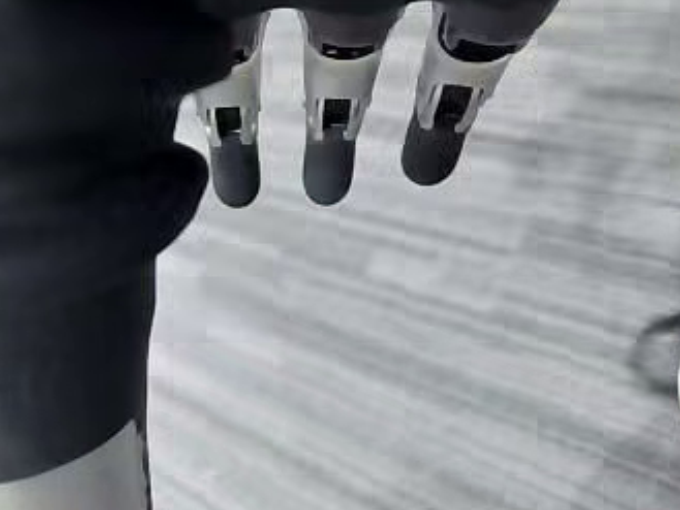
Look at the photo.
(1) How far off is the point at <426, 465> from whoever took this picture? Tell me briefly.
Solution: It's about 0.590 metres away.
(2) Is the point at <414, 354> in front of the point at <120, 492>, as seen from the camera?
Solution: No
(3) For this image, determine the depth of the point at <559, 118>. Tell me briefly.
Solution: About 0.615 metres.
(4) Estimate the distance from the camera to the point at <534, 178>. Tell me briefly.
Solution: It's 0.612 metres away.
(5) Distance of the point at <420, 403> from the lens? Tell me briefly.
Solution: Approximately 0.607 metres.
(6) Tell me if the point at <554, 449> is nearer to the camera than 0.7 metres.
Solution: Yes
